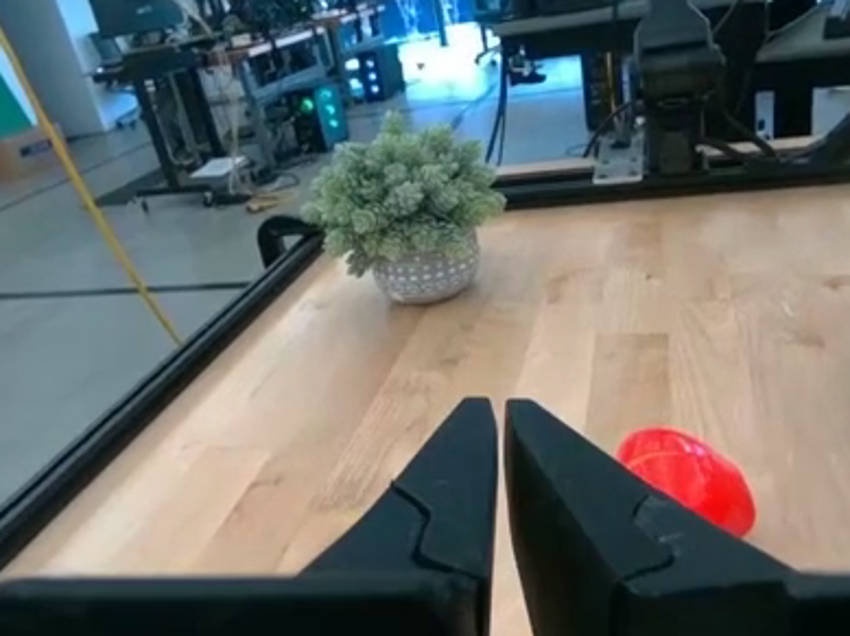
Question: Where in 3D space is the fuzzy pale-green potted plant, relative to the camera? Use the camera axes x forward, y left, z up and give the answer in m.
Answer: (0.516, 0.024, 0.084)

